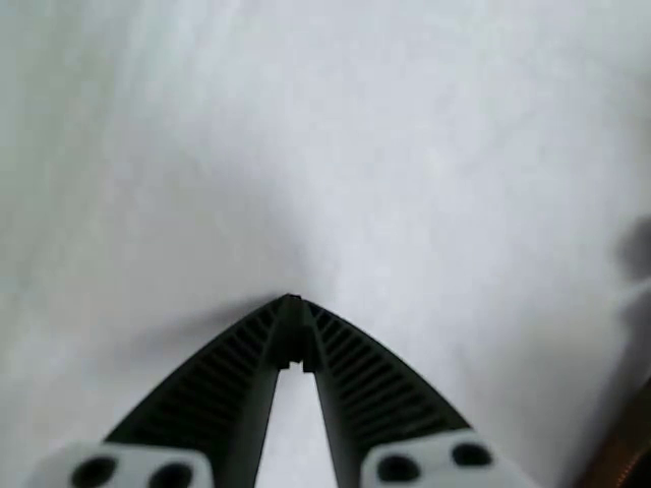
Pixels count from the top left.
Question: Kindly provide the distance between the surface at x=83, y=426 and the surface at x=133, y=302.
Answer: 0.035 metres.

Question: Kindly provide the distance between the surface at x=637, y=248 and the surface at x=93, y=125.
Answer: 0.149 metres.

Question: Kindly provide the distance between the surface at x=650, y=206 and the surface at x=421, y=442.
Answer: 0.101 metres.

